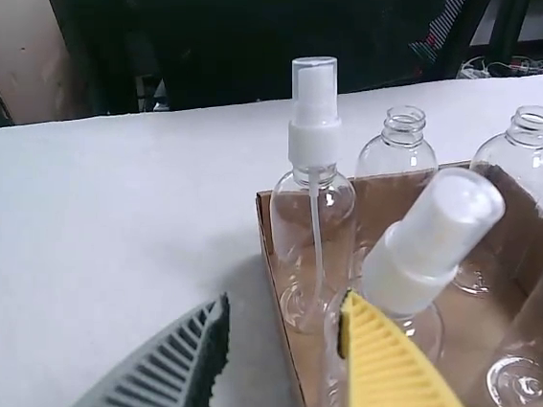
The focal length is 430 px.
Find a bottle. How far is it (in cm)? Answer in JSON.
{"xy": [312, 197], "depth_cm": 20.1}
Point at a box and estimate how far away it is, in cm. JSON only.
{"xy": [476, 321], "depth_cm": 25.7}
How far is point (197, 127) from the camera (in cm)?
45.4
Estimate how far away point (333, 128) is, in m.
0.184
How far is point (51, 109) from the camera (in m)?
1.241
